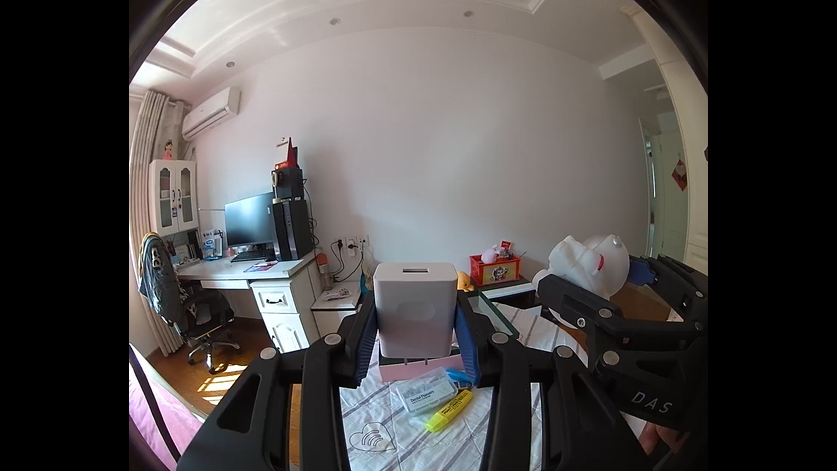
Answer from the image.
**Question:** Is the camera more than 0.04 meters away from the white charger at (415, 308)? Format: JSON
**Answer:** {"result": true}

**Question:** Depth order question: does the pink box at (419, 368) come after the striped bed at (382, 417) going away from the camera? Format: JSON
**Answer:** {"result": true}

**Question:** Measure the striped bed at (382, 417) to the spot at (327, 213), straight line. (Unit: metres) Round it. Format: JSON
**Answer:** {"result_m": 1.5}

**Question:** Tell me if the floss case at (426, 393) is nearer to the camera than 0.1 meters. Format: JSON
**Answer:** {"result": false}

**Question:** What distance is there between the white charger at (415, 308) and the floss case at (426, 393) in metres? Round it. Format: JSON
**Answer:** {"result_m": 0.3}

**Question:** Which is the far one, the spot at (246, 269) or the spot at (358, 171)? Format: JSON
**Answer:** {"result": "spot at (358, 171)"}

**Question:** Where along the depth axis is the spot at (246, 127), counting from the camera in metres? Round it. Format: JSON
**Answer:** {"result_m": 1.4}

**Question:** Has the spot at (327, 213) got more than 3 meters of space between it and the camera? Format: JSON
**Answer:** {"result": false}

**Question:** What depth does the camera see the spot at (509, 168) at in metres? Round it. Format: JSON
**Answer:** {"result_m": 1.6}

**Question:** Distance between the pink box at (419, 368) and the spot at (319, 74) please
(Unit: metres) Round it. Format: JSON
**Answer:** {"result_m": 2.0}

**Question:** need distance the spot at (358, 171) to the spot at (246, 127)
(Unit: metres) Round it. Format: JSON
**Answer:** {"result_m": 1.2}

